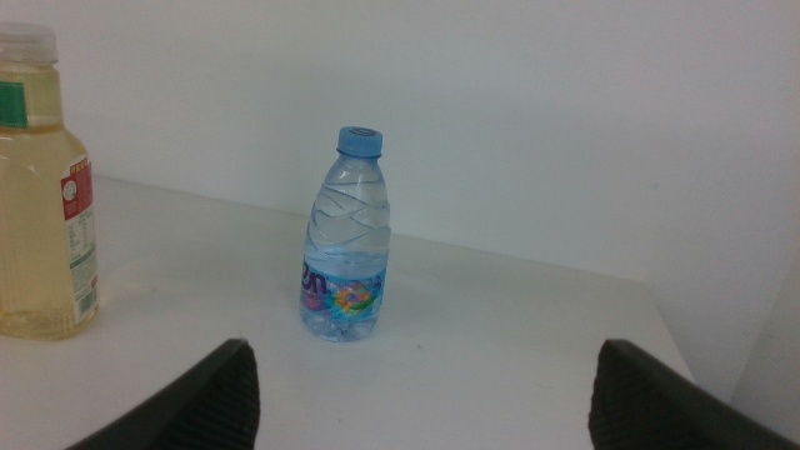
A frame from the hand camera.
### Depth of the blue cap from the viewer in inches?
About 16.0 inches

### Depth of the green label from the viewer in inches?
About 13.2 inches

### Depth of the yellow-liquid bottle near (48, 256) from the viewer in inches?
About 14.9 inches

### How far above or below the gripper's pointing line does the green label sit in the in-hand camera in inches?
Up by 1.2 inches

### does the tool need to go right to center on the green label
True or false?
False

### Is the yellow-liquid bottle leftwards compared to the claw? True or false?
True

